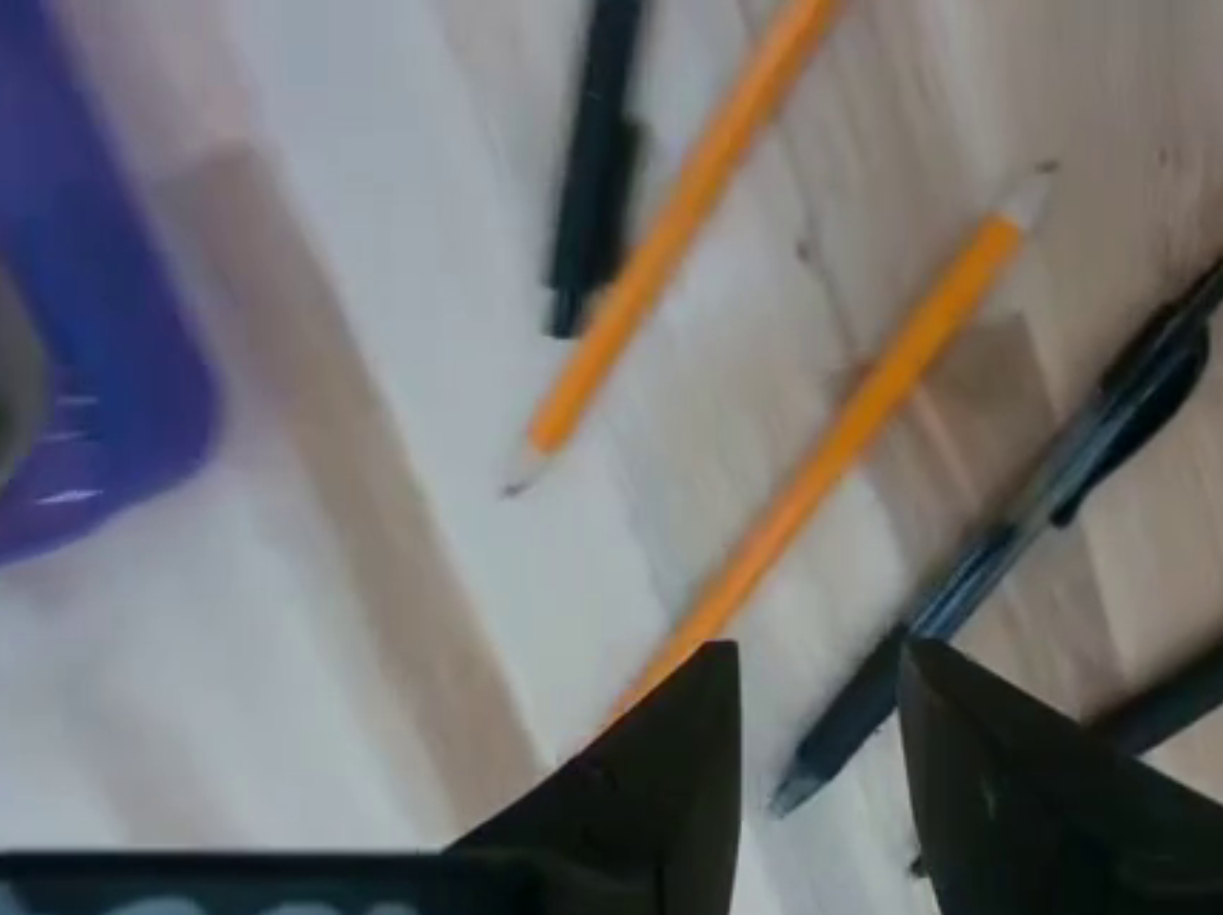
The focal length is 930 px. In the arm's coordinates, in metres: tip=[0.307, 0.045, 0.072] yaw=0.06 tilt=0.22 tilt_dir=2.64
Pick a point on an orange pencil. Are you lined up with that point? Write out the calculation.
Orange pencil: at (970, 280)
Going straight down, the gripper lands at: (872, 524)
Offset right in the picture ~ 0.017 m
Offset up in the picture ~ 0.048 m
Picture right, in the arm's axes = (cos(yaw), sin(yaw)) = (cos(0.06), sin(0.06)) = (0.998, 0.060)
Picture up, in the arm's axes = (-sin(yaw), cos(yaw)) = (-0.060, 0.998)
Move = offset right * picture right + offset up * picture up = 0.017 * (0.998, 0.060) + 0.048 * (-0.060, 0.998) = (0.014, 0.049) m
Target = tip + move = (0.307, 0.045) + (0.014, 0.049) = (0.321, 0.094) m
Distance to move = sqrt(0.014**2 + 0.049**2) = 0.051 m
Lined up (within 0.02 m)? 0.051 >= 0.02, so no
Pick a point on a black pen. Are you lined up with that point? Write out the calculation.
Black pen: at (1147, 386)
Going straight down, the gripper lands at: (872, 524)
Offset right in the picture ~ 0.049 m
Offset up in the picture ~ 0.029 m
Picture right, in the arm's axes = (cos(yaw), sin(yaw)) = (cos(0.06), sin(0.06)) = (0.998, 0.060)
Picture up, in the arm's axes = (-sin(yaw), cos(yaw)) = (-0.060, 0.998)
Move = offset right * picture right + offset up * picture up = 0.049 * (0.998, 0.060) + 0.029 * (-0.060, 0.998) = (0.047, 0.032) m
Target = tip + move = (0.307, 0.045) + (0.047, 0.032) = (0.354, 0.077) m
Distance to move = sqrt(0.047**2 + 0.032**2) = 0.057 m
Lined up (within 0.02 m)? 0.057 >= 0.02, so no
